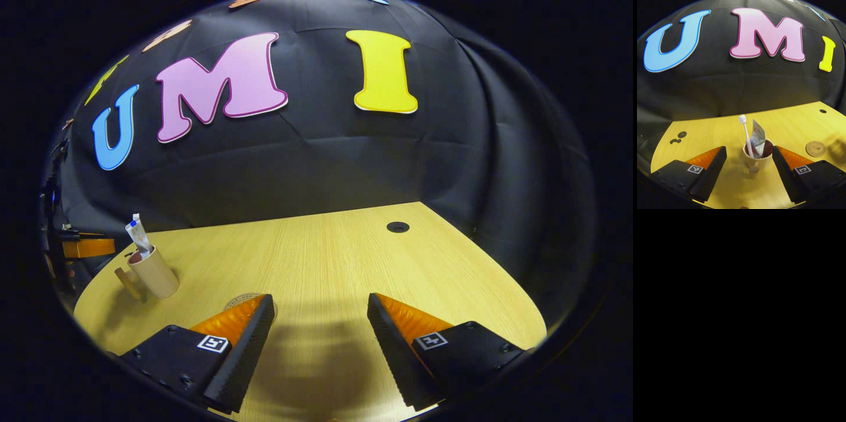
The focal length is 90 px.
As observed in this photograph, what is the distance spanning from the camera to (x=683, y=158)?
0.238 m

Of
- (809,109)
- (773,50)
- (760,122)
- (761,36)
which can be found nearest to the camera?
(761,36)

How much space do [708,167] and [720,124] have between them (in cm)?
37.4

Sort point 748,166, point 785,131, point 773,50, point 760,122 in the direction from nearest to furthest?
point 748,166 < point 773,50 < point 785,131 < point 760,122

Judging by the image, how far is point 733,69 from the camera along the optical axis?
34.2 cm

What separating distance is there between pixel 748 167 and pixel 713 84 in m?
0.366

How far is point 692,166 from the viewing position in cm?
6.7

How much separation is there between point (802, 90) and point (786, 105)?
0.150 meters

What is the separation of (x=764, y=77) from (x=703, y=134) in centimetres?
39.6

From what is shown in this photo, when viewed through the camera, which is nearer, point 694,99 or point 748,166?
point 748,166

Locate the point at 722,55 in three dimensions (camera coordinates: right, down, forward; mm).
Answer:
(-75, -207, 297)

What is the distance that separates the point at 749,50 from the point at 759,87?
196 mm

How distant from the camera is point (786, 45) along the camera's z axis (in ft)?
0.957

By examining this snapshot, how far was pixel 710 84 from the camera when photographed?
1.193 ft

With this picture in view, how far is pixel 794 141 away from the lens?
0.954 feet

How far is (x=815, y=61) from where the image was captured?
345 millimetres

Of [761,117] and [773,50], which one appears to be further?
[761,117]

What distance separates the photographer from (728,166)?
0.753 ft

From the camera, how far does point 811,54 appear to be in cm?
32.0

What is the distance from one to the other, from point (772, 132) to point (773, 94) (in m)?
0.213

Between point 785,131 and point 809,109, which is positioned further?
point 809,109

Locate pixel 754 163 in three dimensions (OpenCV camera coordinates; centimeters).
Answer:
(2.7, 15.3, 17.1)

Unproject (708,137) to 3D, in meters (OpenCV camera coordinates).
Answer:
(-0.146, 0.160, 0.356)
